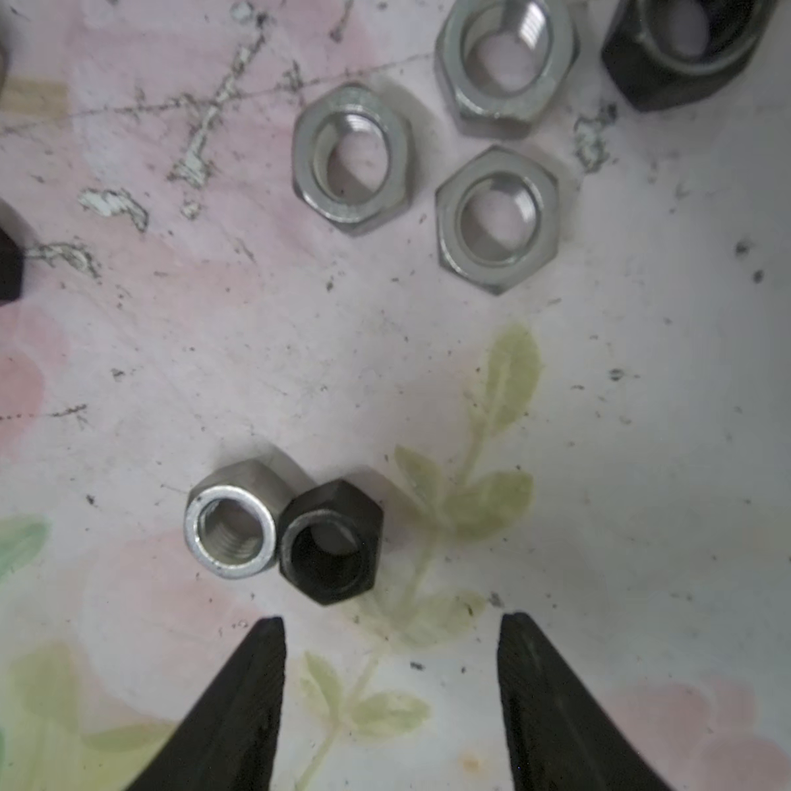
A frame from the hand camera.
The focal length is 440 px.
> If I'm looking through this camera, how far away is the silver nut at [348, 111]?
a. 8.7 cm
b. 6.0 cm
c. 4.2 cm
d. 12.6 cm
a.
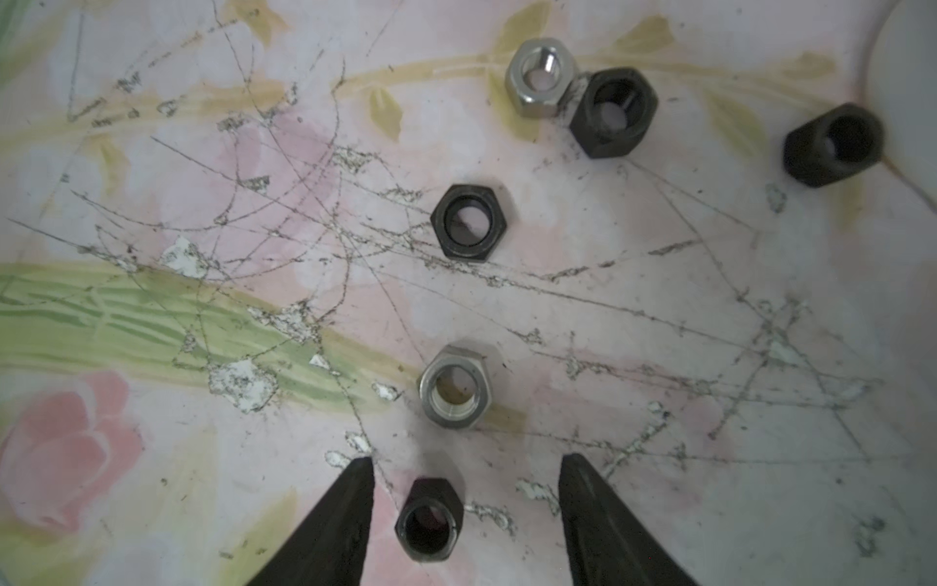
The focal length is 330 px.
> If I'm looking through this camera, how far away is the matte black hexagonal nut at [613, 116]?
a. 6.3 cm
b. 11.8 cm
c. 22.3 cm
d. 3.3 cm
b.
